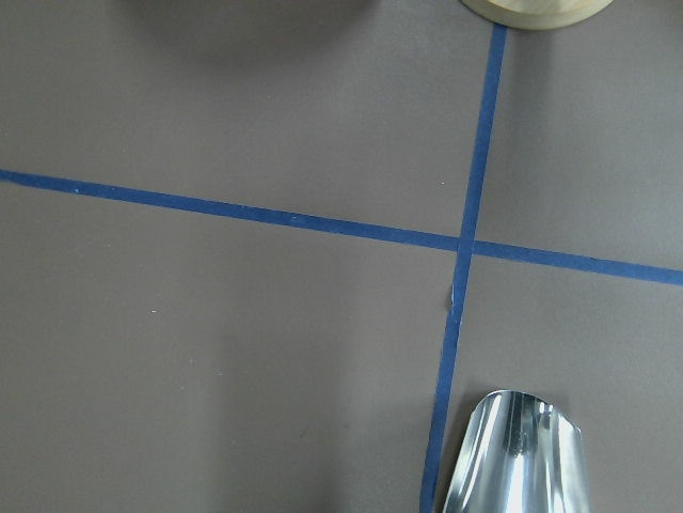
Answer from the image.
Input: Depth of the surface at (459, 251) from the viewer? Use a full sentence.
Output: Measured from the camera, the surface at (459, 251) is 34.6 centimetres away.
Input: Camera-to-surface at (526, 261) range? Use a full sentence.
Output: The camera is separated from the surface at (526, 261) by 34.2 centimetres.
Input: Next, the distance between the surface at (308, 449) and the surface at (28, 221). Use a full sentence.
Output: The real-world distance between the surface at (308, 449) and the surface at (28, 221) is approximately 26.7 centimetres.
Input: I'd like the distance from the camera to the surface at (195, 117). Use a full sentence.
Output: The depth of the surface at (195, 117) is 36.2 centimetres.
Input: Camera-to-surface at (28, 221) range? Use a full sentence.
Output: The image puts the surface at (28, 221) at a depth of 36.9 centimetres.
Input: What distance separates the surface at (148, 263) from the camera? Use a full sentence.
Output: From the look of it, the surface at (148, 263) is 36.1 centimetres from the camera.
